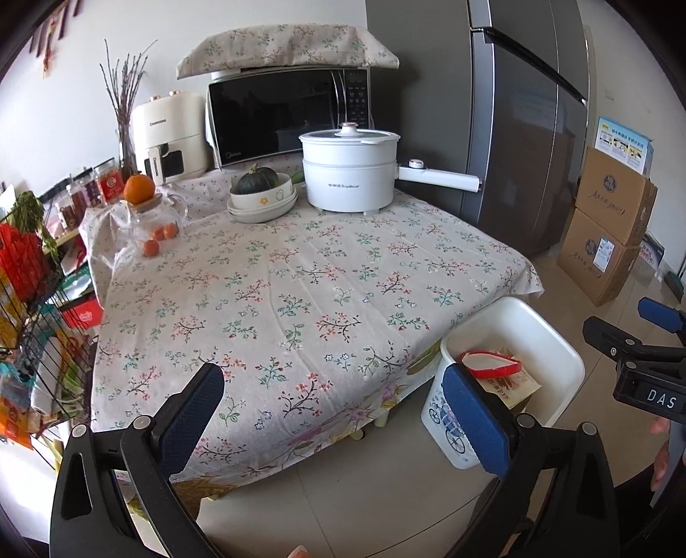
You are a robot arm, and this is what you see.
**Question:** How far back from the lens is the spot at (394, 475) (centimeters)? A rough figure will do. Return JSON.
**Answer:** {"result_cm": 43}

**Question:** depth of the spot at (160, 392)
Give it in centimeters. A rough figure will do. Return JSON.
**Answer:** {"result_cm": 25}

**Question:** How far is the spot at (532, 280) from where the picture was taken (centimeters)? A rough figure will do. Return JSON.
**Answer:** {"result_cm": 43}

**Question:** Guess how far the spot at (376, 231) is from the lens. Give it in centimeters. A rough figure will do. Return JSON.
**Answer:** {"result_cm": 52}

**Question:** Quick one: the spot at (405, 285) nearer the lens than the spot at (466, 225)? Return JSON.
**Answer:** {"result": true}

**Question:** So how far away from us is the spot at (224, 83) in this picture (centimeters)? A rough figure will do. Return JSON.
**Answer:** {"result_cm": 46}

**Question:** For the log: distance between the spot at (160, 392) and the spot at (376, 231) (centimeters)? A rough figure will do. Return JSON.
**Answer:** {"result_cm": 47}

